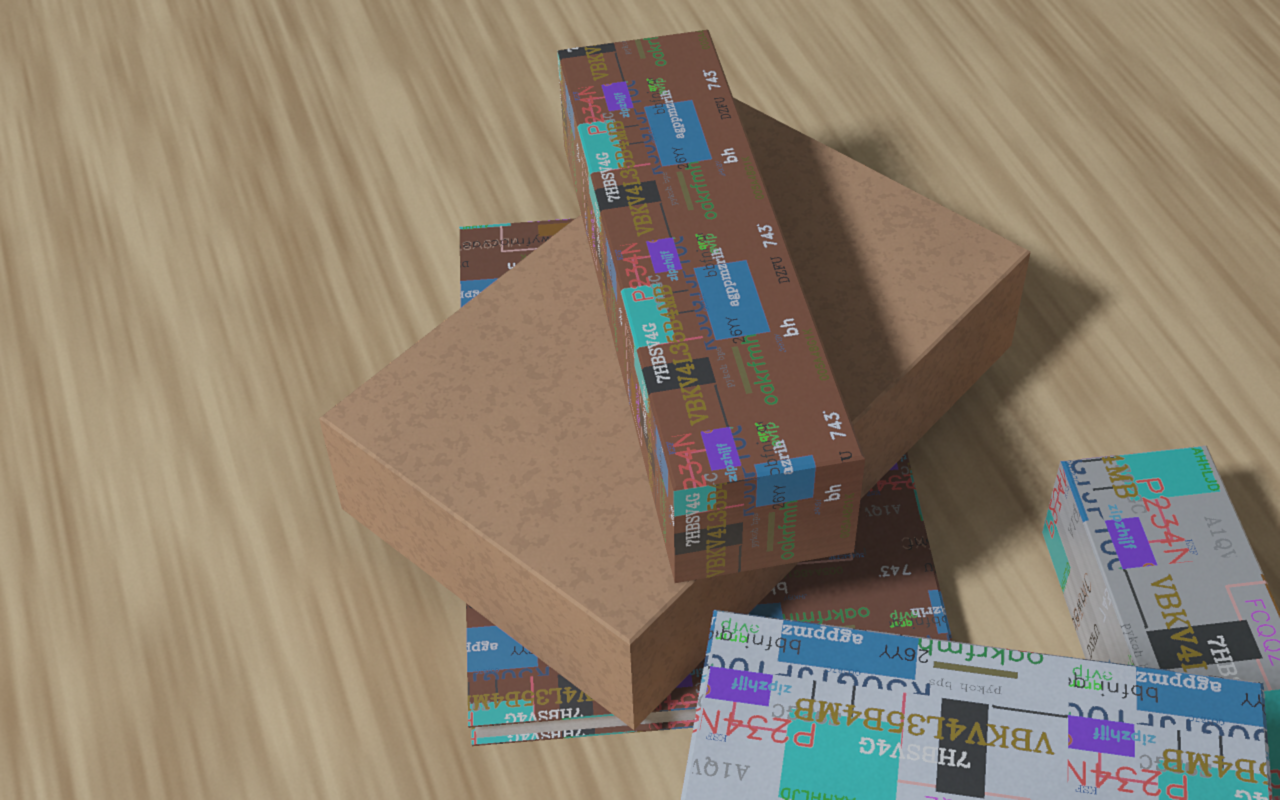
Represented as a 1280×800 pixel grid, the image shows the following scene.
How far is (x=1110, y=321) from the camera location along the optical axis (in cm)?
58.1

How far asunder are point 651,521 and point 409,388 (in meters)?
0.086

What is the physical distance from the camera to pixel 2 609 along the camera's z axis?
20.21 inches

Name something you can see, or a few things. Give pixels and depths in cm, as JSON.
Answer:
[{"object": "box", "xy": [706, 313], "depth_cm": 45.5}]

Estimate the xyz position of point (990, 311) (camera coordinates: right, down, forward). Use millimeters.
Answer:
(108, -27, 525)

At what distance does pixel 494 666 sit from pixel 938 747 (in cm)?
21.1

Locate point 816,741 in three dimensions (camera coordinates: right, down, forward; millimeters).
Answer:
(31, 59, 295)

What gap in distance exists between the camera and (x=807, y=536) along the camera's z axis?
442 mm

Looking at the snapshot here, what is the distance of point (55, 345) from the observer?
58.5 cm

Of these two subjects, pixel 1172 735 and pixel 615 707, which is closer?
pixel 1172 735

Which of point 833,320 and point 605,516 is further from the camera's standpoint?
point 833,320

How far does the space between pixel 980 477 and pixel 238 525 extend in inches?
9.20

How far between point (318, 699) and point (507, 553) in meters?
0.081

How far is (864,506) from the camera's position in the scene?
0.518m

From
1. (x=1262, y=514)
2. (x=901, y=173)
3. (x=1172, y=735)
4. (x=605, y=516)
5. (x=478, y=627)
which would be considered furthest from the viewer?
(x=901, y=173)

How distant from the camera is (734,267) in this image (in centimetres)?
46.6

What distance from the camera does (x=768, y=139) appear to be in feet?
1.848

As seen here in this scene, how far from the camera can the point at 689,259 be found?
1.537ft
